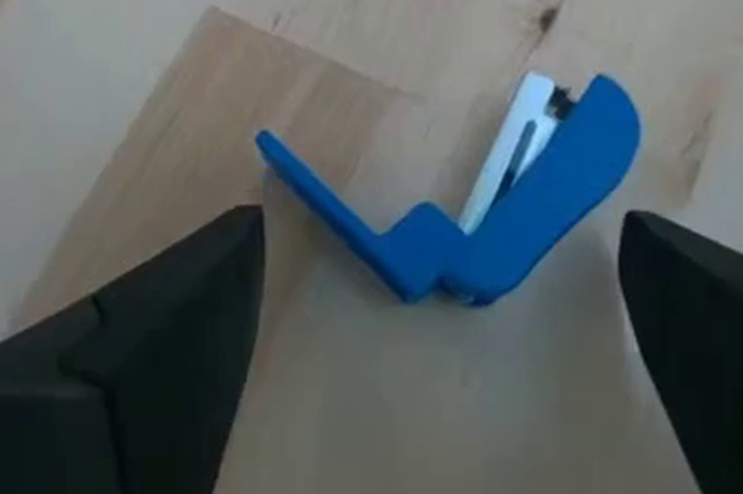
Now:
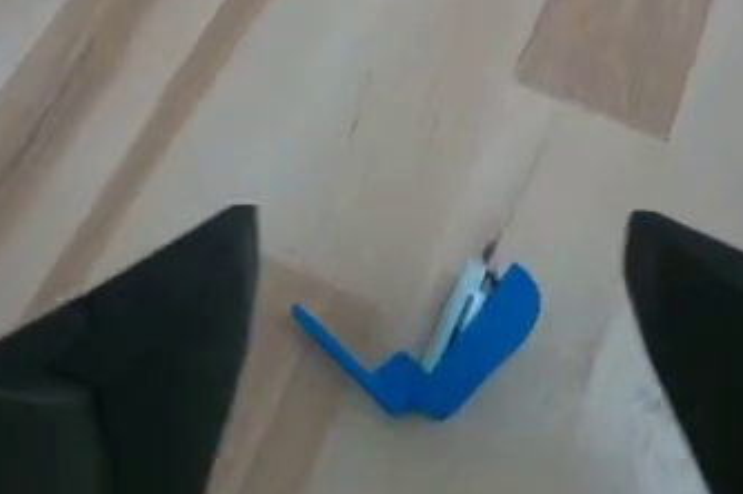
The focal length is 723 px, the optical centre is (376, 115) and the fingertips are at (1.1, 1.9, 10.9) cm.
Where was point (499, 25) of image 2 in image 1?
out of view
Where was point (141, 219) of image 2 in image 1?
out of view
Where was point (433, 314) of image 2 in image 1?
[475, 145]
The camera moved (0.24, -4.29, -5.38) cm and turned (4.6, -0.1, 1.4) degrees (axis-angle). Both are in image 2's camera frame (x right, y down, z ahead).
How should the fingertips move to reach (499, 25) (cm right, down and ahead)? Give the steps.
Match in image 1: out of view, so can't triangulate
Depth ≈ 21.3 cm
Right of the camera = (x - centre x) · depth / focal length = (499 - 376) · 21.3 / 723 = 3.6 cm
Down from the camera = (y - centre y) · depth / focal length = (25 - 115) · 21.3 / 723 = -2.7 cm
Offset = (right, down, depth) - fingertips = (3.6, -2.7, 21.3) - (1.1, 1.9, 10.9) = (2.5, -4.6, 10.4) cm
Between the fingers? no
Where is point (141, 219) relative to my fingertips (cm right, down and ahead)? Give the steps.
Match in image 1: out of view, so can't triangulate
Depth ≈ 18.8 cm
Right of the camera = (x - centre x) · depth / focal length = (141 - 376) · 18.8 / 723 = -6.1 cm
Down from the camera = (y - centre y) · depth / focal length = (219 - 115) · 18.8 / 723 = 2.7 cm
Offset = (right, down, depth) - fingertips = (-6.1, 2.7, 18.8) - (1.1, 1.9, 10.9) = (-7.2, 0.8, 7.9) cm
Between the fingers? no
